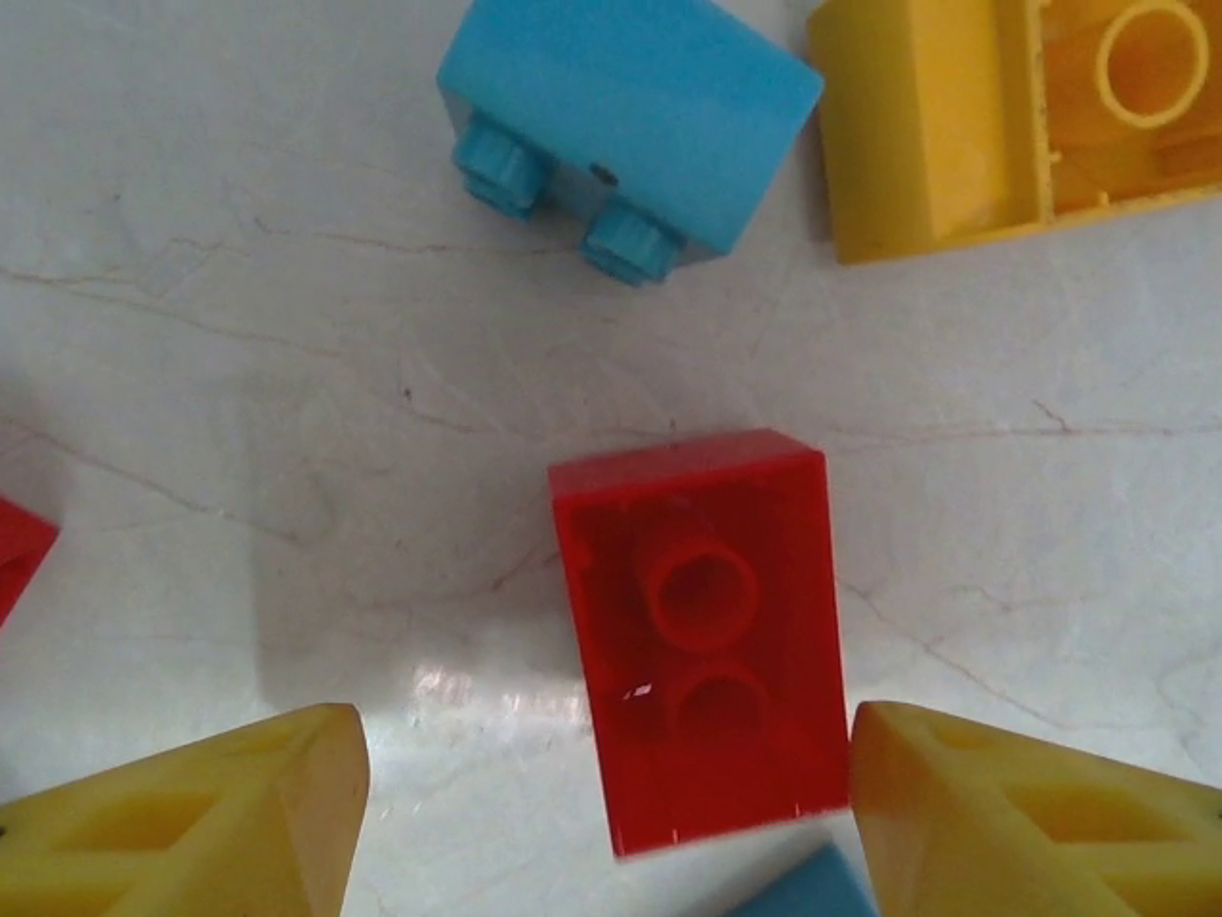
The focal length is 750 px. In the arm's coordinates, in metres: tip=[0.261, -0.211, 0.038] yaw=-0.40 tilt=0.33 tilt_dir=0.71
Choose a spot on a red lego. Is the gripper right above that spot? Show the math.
Red lego: at (694, 543)
Where the gripper would land: (606, 744)
Error right in the picture: about 0.010 m
Error up in the picture: about 0.026 m
Picture right, in the arm's axes = (cos(yaw), sin(yaw)) = (cos(-0.40), sin(-0.40)) = (0.921, -0.389)
Picture up, in the arm's axes = (-sin(yaw), cos(yaw)) = (0.389, 0.921)
Move = error right * picture right + error up * picture up = 0.010 * (0.921, -0.389) + 0.026 * (0.389, 0.921) = (0.019, 0.020) m
Target = tip + move = (0.261, -0.211) + (0.019, 0.020) = (0.280, -0.191) m
Distance to move = sqrt(0.019^2 + 0.020^2) = 0.028 m
Lined up (within 0.02 m)? 0.028 >= 0.02, so no
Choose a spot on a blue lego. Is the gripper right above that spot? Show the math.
Blue lego: at (638, 115)
Where the gripper would land: (606, 744)
Error right in the picture: about 0.001 m
Error up in the picture: about 0.070 m
Picture right, in the arm's axes = (cos(yaw), sin(yaw)) = (cos(-0.40), sin(-0.40)) = (0.921, -0.389)
Picture up, in the arm's axes = (-sin(yaw), cos(yaw)) = (0.389, 0.921)
Move = error right * picture right + error up * picture up = 0.001 * (0.921, -0.389) + 0.070 * (0.389, 0.921) = (0.028, 0.064) m
Target = tip + move = (0.261, -0.211) + (0.028, 0.064) = (0.289, -0.147) m
Distance to move = sqrt(0.028^2 + 0.064^2) = 0.070 m
Lined up (within 0.02 m)? 0.070 >= 0.02, so no
